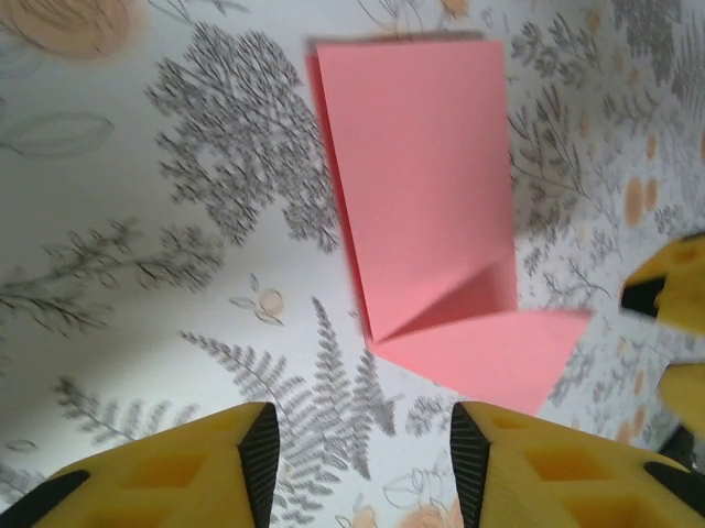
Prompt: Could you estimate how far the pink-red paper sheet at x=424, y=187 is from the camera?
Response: 174 millimeters

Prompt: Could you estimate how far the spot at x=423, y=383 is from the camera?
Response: 184 millimeters

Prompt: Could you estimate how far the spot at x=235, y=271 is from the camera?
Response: 125 millimeters

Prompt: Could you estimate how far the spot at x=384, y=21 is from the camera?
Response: 153 millimeters

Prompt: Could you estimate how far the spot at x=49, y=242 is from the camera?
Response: 95 millimeters

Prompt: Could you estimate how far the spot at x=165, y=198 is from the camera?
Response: 111 millimeters

